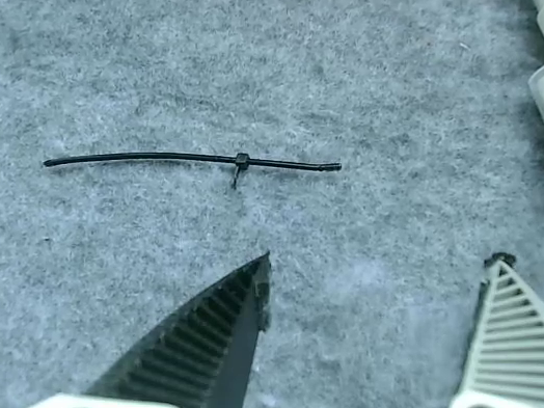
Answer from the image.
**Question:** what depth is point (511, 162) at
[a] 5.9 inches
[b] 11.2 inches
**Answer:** a

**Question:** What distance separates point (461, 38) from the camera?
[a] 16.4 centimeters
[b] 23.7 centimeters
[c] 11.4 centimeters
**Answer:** a

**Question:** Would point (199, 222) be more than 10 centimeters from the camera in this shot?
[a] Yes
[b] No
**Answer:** a

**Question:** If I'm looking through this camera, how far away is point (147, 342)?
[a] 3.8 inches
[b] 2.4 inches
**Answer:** a

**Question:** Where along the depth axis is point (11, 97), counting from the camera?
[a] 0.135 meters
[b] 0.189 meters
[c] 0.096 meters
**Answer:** b

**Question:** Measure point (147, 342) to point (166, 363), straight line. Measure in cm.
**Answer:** 0.7 centimeters

